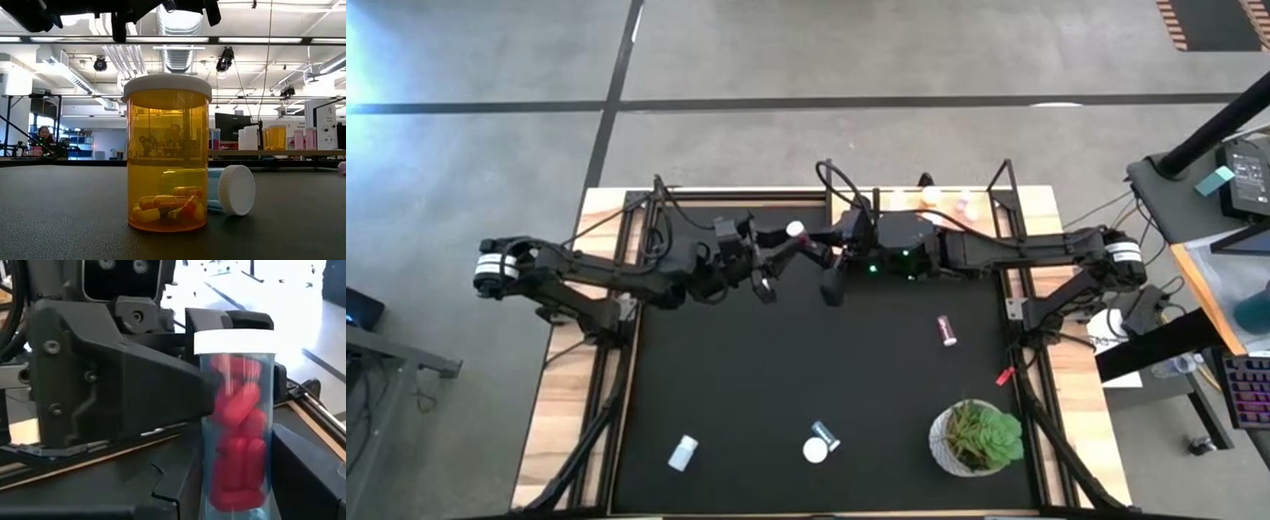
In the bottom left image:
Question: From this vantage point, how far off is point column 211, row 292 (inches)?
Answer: approximately 161.2 in

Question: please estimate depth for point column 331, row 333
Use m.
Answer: approximately 2.632 m

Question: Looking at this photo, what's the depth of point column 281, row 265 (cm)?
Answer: approximately 449.2 cm

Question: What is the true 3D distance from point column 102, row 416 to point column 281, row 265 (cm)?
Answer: approximately 507.9 cm

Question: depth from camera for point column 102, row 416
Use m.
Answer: approximately 0.111 m

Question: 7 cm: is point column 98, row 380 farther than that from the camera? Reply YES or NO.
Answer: YES

